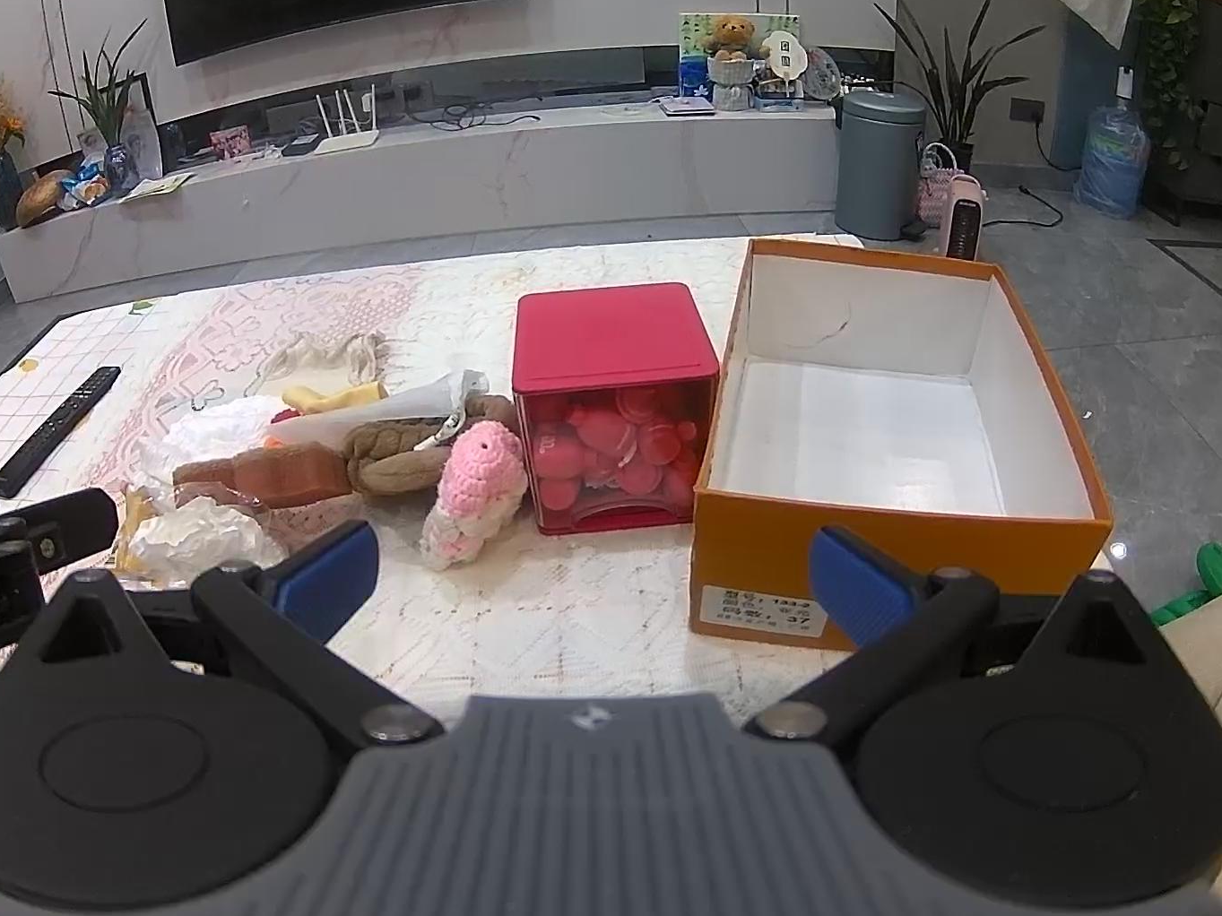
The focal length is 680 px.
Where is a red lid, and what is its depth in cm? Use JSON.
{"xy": [614, 336], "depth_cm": 38.7}
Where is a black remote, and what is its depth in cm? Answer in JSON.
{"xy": [31, 453], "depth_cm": 48.1}
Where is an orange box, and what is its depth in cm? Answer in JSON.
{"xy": [893, 401], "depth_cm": 48.2}
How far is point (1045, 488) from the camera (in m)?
0.311
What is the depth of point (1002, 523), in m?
0.250
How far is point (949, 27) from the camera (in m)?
1.730
